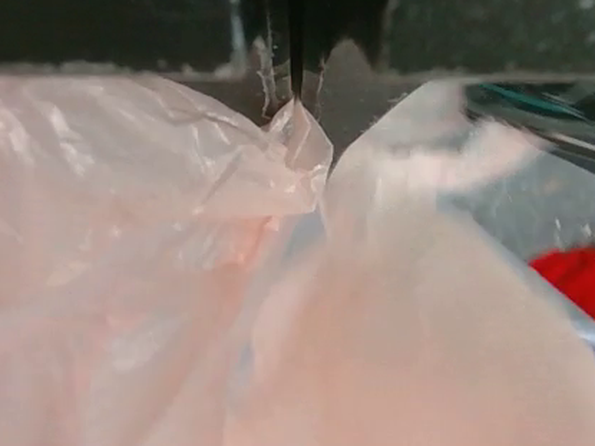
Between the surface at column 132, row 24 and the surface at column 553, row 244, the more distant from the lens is the surface at column 553, row 244.
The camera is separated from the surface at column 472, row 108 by 24 cm.
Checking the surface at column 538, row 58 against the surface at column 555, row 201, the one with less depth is the surface at column 538, row 58.
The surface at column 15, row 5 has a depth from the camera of 3 cm.
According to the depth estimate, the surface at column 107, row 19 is 3 cm from the camera.
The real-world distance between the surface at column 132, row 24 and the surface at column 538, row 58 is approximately 2 cm.
